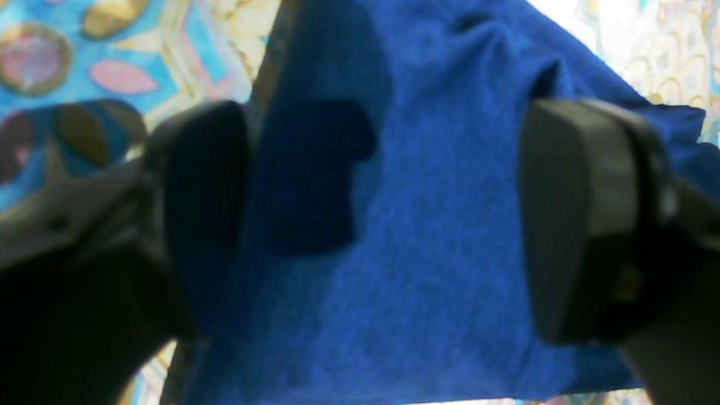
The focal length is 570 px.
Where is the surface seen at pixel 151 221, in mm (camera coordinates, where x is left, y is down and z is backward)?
(29, 3, -81)

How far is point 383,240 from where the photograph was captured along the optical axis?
0.191m

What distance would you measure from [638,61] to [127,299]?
0.291 meters

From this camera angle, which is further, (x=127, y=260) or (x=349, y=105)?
(x=349, y=105)

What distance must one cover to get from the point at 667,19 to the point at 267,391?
28.0 cm

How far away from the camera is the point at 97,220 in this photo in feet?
0.258

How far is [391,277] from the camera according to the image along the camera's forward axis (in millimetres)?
196

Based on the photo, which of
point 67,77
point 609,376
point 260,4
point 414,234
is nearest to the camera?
point 67,77

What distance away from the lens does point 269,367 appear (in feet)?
0.582

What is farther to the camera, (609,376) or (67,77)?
(609,376)

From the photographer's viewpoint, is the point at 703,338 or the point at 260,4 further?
the point at 260,4

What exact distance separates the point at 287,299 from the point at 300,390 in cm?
3.1

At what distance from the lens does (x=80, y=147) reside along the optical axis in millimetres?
154

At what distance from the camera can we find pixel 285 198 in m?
0.169

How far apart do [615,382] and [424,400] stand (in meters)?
0.161

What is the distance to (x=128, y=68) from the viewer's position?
0.510ft

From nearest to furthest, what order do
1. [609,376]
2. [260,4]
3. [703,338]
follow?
1. [703,338]
2. [260,4]
3. [609,376]

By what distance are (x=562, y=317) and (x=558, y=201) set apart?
0.018 m

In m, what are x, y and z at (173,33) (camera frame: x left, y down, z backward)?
(0.051, -0.047, -0.159)

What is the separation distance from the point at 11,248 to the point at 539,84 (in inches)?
6.78

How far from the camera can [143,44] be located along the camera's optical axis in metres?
0.156

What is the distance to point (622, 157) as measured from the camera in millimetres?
77

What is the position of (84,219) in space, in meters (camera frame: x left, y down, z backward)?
(0.036, 0.002, -0.078)
